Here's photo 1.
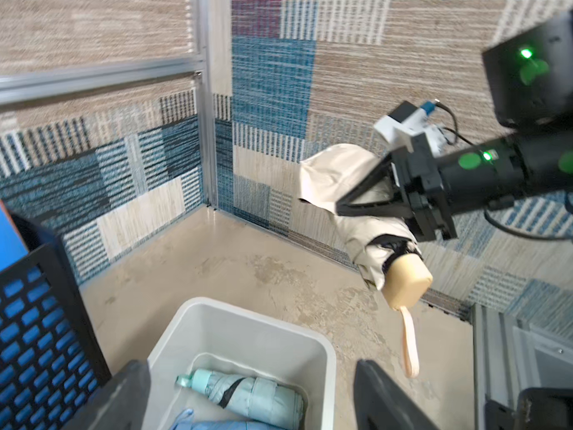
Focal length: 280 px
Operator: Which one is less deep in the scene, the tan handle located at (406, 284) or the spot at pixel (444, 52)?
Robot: The tan handle located at (406, 284).
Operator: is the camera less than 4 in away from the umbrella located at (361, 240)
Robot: No.
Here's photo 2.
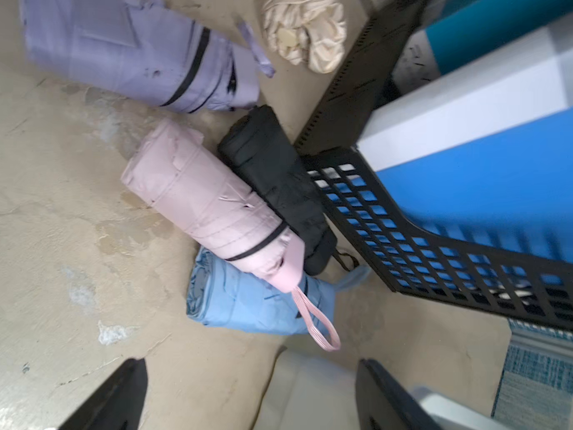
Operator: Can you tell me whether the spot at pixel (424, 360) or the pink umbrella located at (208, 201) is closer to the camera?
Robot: The pink umbrella located at (208, 201).
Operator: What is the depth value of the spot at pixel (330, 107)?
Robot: Approx. 11.7 in.
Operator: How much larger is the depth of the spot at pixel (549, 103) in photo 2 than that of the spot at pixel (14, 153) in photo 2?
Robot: Approx. 1.1 in.
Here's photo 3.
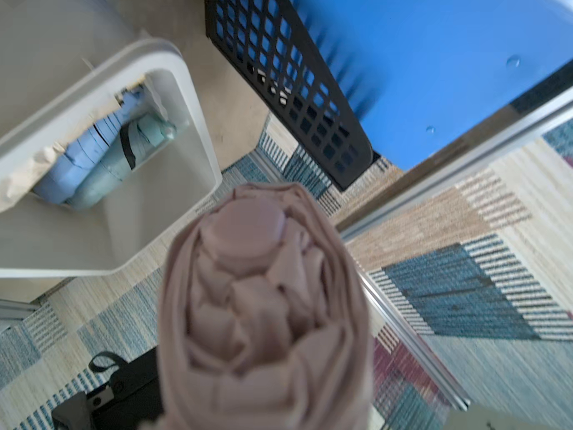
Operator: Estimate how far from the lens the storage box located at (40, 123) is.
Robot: Approx. 5.4 in.
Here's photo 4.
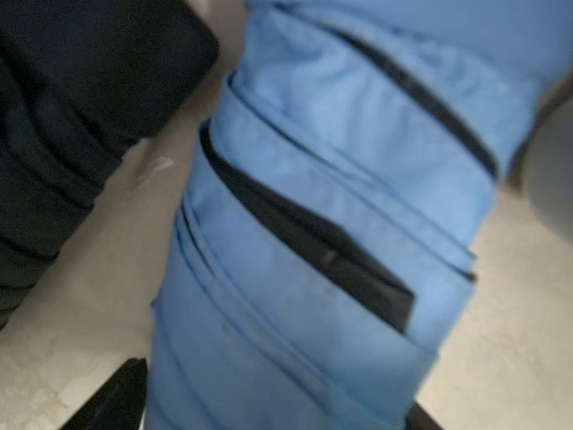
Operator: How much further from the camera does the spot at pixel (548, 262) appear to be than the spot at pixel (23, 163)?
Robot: Approx. 1.4 in.
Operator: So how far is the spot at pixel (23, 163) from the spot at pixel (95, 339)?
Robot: Approx. 2.5 in.
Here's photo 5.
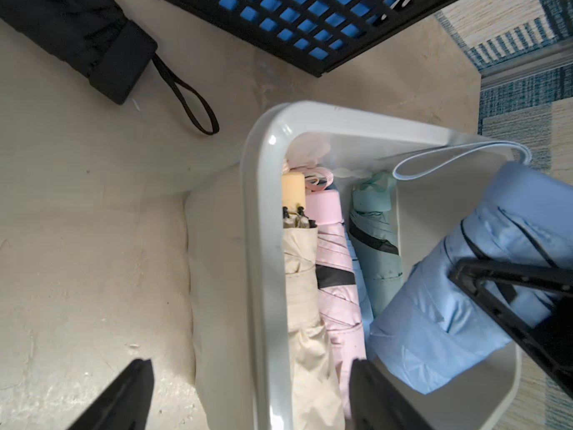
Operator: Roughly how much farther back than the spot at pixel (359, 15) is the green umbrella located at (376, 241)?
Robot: Approx. 2.7 in.
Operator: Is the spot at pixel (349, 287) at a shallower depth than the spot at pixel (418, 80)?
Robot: Yes.
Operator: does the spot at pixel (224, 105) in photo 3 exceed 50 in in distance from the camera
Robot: No.
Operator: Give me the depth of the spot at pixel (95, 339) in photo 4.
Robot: Approx. 3.6 in.
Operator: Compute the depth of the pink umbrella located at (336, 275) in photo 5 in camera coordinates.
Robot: Approx. 8.0 in.
